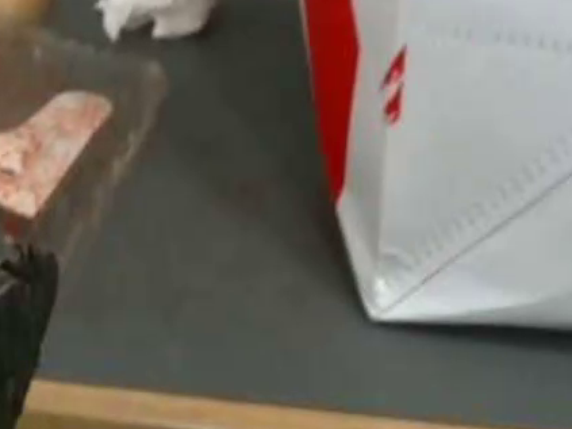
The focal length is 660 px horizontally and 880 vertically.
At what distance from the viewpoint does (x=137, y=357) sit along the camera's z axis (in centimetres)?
28.3

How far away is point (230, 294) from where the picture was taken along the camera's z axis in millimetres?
314

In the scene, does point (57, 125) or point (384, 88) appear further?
point (57, 125)

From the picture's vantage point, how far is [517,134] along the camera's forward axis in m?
0.26

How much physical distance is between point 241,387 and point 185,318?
0.04m

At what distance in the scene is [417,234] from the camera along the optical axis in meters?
0.29

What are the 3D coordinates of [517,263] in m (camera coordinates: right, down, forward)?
(0.100, 0.016, 0.286)

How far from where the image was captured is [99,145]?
392 mm

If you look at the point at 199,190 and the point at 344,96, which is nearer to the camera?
the point at 344,96

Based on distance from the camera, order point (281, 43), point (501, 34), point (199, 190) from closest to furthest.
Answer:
point (501, 34), point (199, 190), point (281, 43)

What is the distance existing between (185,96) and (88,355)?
197 mm

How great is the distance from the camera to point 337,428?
0.27 metres

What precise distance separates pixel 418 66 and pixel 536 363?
0.12m

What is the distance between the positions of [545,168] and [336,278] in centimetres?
10.6

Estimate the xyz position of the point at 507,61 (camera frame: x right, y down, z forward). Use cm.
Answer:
(8.3, -4.3, 25.1)

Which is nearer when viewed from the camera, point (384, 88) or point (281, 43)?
point (384, 88)

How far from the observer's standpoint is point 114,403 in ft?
0.88

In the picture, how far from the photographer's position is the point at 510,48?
249 mm

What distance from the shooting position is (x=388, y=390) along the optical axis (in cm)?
27.7

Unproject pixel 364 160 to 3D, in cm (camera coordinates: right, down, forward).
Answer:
(3.4, -1.7, 28.4)

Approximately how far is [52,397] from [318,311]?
12.1 centimetres

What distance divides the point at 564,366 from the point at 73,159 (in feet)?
0.87

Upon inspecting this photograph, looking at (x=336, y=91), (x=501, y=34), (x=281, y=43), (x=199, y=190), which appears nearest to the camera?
(x=501, y=34)
